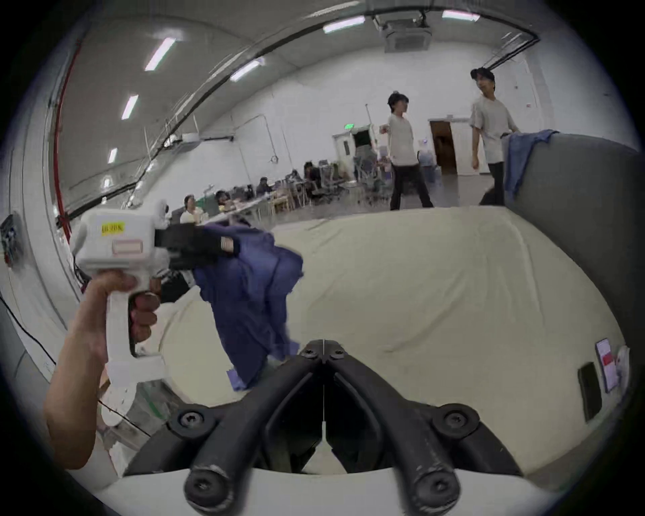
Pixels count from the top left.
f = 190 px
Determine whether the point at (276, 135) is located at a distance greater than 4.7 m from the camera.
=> yes
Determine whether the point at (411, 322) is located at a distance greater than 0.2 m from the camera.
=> yes
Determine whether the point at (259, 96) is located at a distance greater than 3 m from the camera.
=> yes
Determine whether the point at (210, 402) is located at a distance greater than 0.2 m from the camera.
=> yes
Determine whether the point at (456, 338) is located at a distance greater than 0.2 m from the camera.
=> yes
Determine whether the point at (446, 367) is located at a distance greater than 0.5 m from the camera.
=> no
